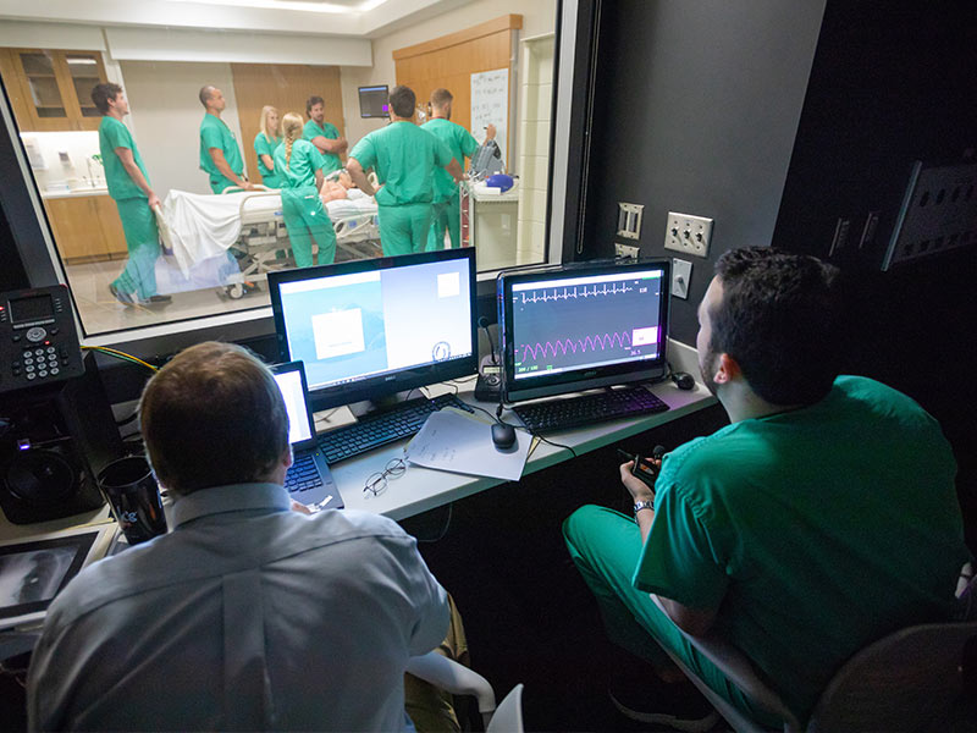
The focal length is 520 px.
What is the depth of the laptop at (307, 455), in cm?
123.4
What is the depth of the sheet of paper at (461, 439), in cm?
135.5
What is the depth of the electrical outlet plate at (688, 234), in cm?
170.9
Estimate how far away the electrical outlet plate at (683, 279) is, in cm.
178.9
